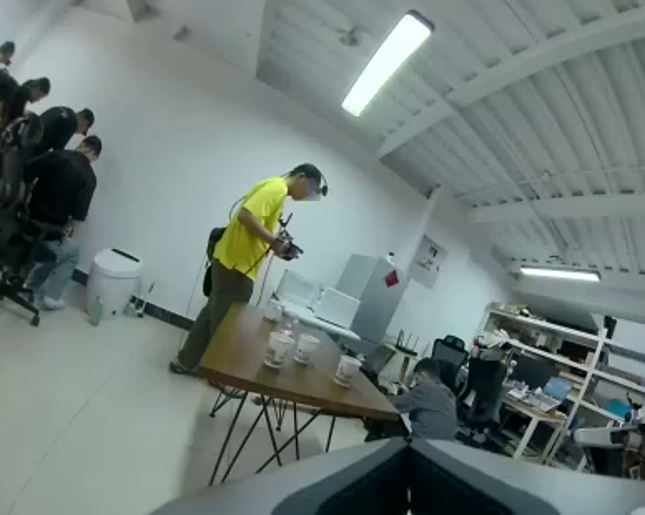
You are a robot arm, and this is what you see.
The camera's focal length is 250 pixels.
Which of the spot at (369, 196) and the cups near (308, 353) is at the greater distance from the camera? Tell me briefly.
The spot at (369, 196) is deeper.
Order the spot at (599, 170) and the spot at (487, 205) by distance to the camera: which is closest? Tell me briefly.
The spot at (599, 170) sits closer.
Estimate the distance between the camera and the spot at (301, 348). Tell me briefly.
Its depth is about 0.85 m.
